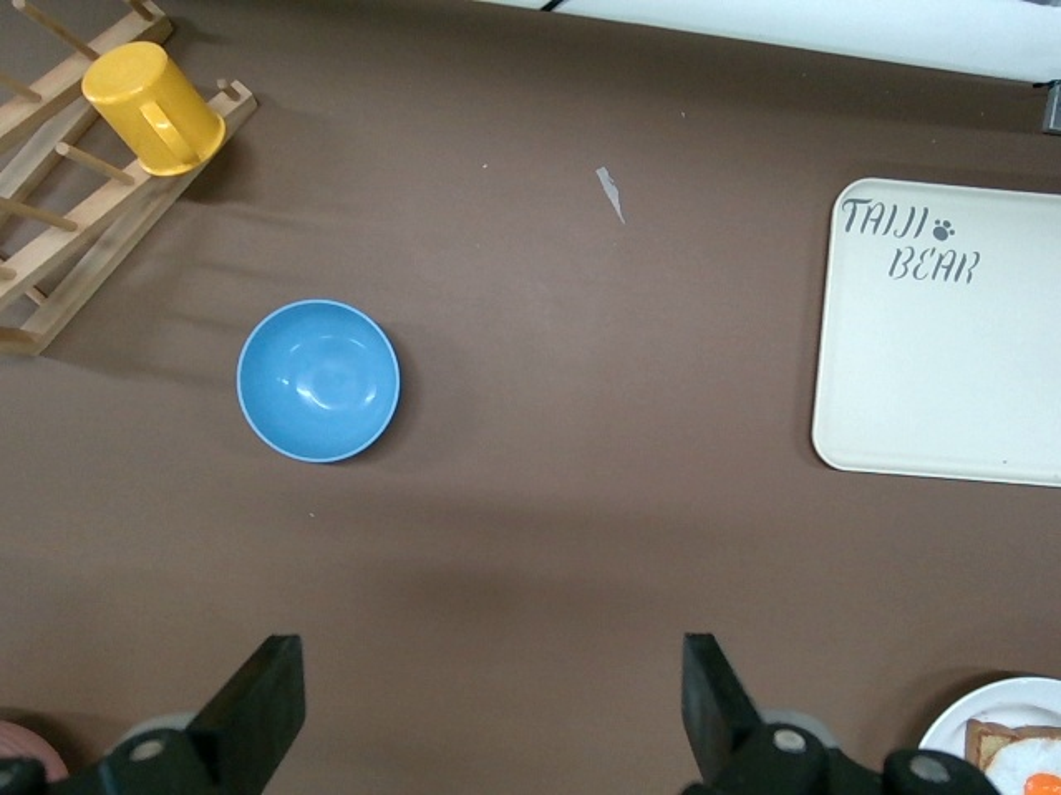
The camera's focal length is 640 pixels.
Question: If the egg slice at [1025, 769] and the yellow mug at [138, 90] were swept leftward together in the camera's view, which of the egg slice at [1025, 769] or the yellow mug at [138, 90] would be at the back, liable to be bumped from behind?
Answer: the egg slice

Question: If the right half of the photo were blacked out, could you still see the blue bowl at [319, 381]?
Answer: yes

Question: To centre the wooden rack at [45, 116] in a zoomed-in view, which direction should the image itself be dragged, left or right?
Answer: right

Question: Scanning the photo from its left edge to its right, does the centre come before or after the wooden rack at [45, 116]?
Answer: after

